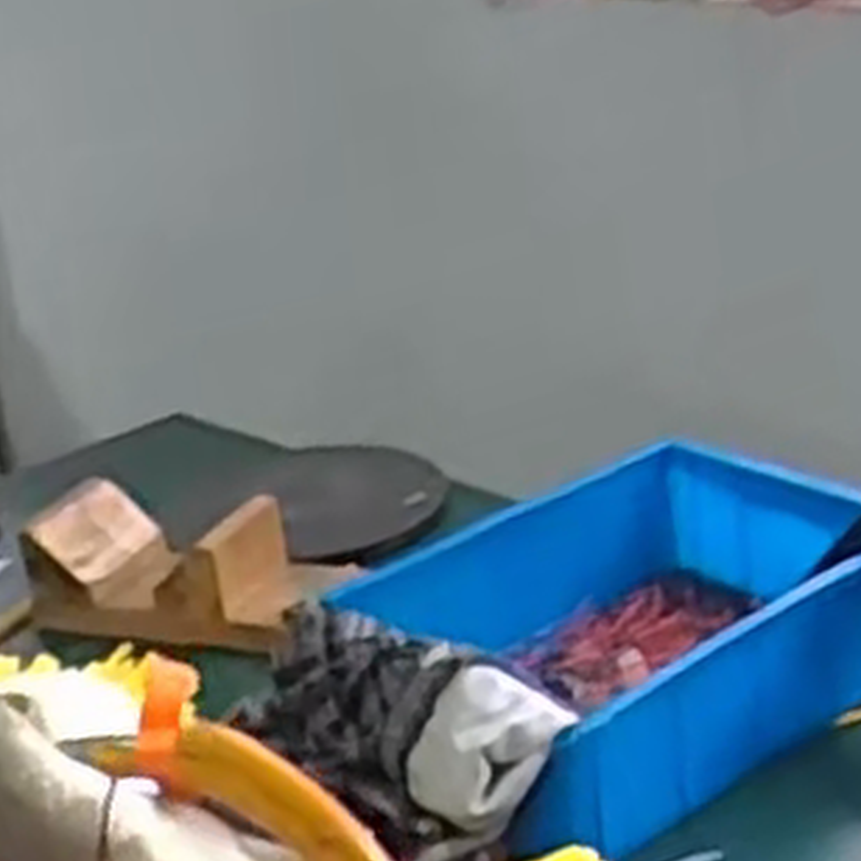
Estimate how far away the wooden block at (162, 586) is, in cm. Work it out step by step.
Opposite edges: (20, 539), (356, 571)
True span ~ 20.5 cm
Apparent span = sqrt((356 - 20)**2 + (571 - 539)**2) = 338 px
Focal length ~ 1800 px
Depth = focal length * true span / apparent span = 1800 * 20.5 / 338 = 109.2 cm
